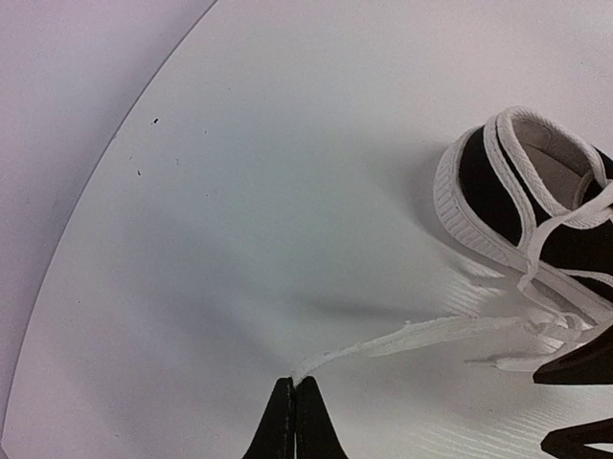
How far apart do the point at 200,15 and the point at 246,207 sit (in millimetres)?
268

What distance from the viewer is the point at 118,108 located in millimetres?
303

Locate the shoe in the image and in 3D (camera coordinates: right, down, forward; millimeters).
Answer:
(488,183), at (93, -20, 139)

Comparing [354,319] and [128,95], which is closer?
[354,319]

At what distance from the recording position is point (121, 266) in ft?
0.837

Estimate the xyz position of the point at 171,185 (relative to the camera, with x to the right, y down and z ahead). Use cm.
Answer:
(-10.6, -3.2, 26.0)

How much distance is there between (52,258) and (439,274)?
0.367 m

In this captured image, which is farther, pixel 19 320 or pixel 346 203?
pixel 19 320

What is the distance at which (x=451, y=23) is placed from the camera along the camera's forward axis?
0.782 ft

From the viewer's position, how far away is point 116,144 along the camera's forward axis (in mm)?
292

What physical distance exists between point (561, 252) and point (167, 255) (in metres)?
0.269

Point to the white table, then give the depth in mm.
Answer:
(240, 191), 243 mm

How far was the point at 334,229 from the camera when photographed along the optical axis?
0.719 feet

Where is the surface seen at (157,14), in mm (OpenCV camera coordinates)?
(-152, -228, 283)

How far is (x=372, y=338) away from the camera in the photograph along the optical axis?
19.6cm

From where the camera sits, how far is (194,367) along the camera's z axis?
218 millimetres

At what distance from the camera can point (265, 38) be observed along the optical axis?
0.915 ft

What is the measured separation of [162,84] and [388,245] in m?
0.269

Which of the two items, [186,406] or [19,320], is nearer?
[186,406]

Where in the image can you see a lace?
(421, 335)
